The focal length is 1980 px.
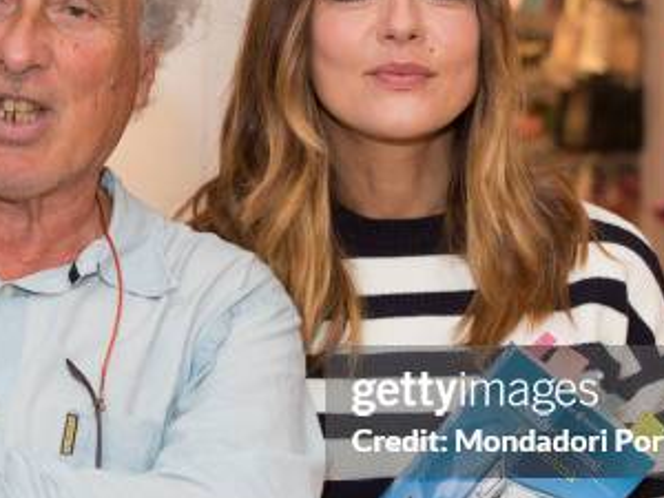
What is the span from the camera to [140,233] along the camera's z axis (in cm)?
212

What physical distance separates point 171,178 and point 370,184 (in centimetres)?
177

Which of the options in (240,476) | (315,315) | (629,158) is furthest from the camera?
(629,158)

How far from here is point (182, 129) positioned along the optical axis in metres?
4.16

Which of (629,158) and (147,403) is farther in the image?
(629,158)

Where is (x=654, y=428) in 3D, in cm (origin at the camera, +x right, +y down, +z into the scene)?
(37, 21, 233)

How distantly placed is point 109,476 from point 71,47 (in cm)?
46

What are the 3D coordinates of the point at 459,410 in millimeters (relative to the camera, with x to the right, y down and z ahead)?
(136, 173, 2133)

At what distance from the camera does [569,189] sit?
2.47 meters

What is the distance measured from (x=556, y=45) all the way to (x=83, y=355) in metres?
6.31

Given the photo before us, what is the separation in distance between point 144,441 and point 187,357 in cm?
10

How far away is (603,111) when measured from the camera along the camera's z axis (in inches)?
328

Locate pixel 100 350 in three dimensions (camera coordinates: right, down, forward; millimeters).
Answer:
(-237, 104, 2018)

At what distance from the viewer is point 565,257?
7.71ft

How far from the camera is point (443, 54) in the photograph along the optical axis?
2.33 m

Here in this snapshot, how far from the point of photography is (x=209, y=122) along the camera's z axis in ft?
13.0

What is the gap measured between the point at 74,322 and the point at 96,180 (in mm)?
180

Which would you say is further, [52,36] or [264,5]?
[264,5]

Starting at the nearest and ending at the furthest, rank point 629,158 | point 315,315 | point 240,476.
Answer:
point 240,476 < point 315,315 < point 629,158

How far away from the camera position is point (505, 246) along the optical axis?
92.4 inches

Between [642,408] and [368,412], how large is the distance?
319 millimetres

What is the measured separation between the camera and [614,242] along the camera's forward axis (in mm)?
2400

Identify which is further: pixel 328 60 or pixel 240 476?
pixel 328 60
